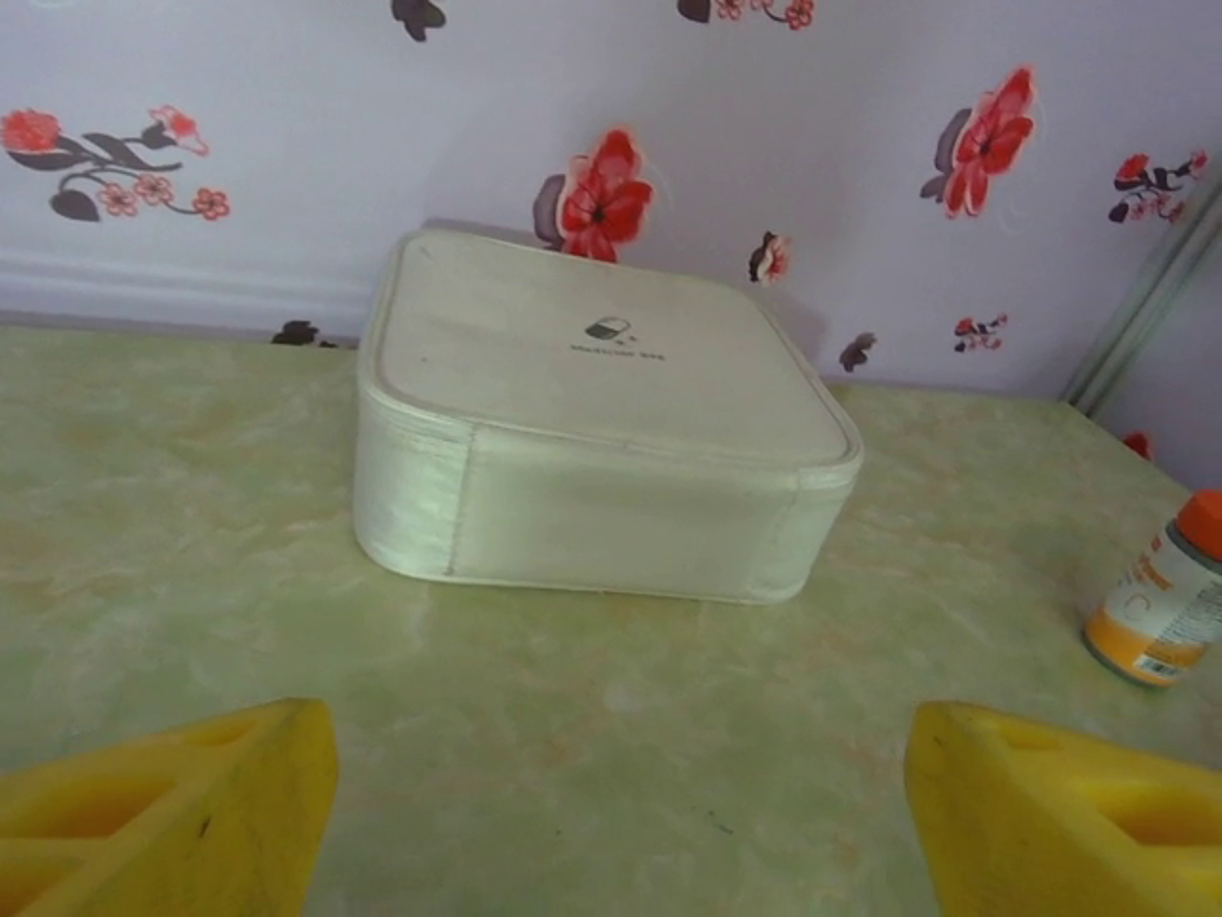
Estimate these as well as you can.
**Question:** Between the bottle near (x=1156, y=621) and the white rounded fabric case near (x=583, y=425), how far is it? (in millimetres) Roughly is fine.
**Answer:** 341 mm

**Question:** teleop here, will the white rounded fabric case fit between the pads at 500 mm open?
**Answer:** yes

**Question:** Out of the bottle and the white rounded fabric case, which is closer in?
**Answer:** the white rounded fabric case

